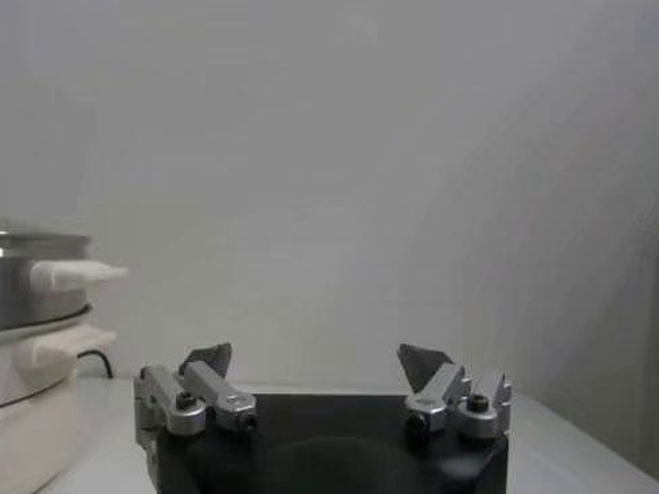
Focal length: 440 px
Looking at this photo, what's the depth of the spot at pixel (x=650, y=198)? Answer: 72.3 centimeters.
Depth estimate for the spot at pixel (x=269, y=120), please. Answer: Close to 68.6 centimeters.
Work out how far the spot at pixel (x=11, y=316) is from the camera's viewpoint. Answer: It's 30.1 centimeters away.
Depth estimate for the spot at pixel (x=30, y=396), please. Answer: Around 32.6 centimeters.
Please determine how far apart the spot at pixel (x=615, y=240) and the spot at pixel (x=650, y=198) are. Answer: That's roughly 8.5 centimeters.
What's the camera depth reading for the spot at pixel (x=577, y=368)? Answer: Somewhere near 72.4 centimeters.
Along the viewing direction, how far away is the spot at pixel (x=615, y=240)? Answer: About 72.4 centimeters.
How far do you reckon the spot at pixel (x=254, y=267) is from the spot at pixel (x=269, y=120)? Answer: That's roughly 23.3 centimeters.
